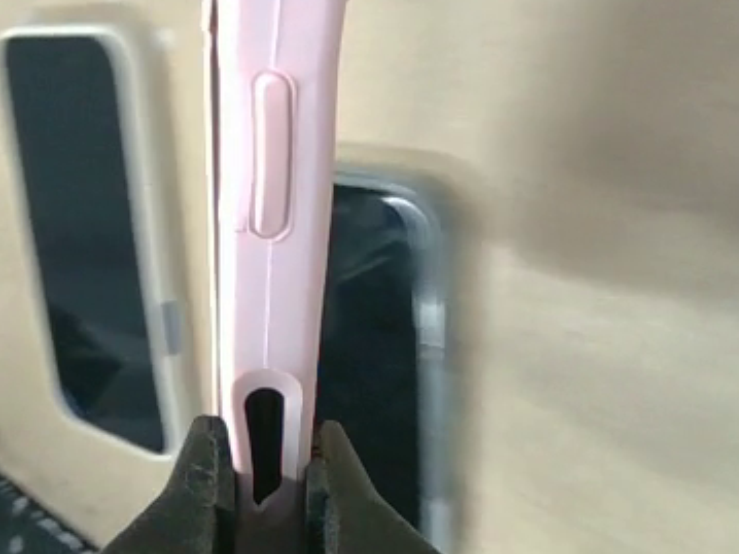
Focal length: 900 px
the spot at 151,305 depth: 29.2 cm
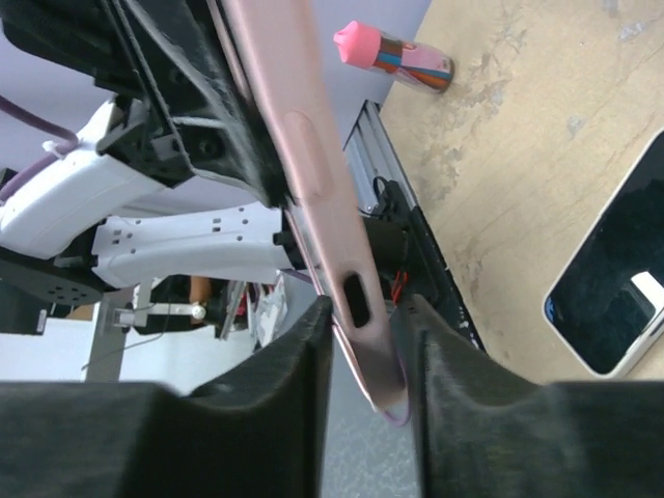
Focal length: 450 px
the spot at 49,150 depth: 35.9 cm
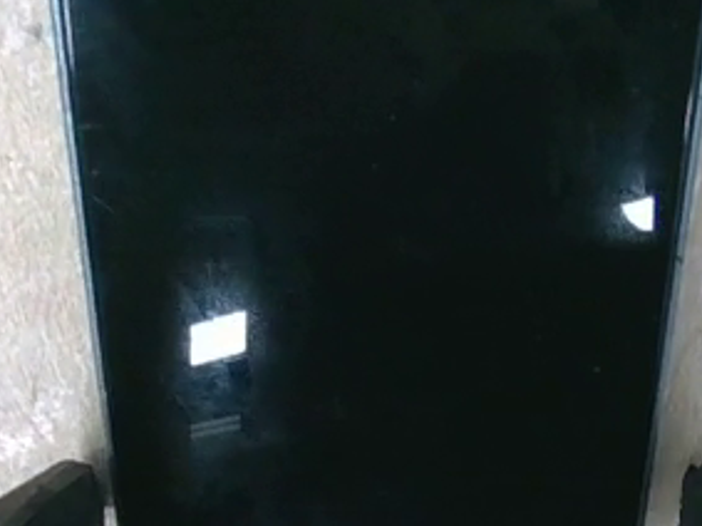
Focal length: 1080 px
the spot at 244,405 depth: 14.2 cm
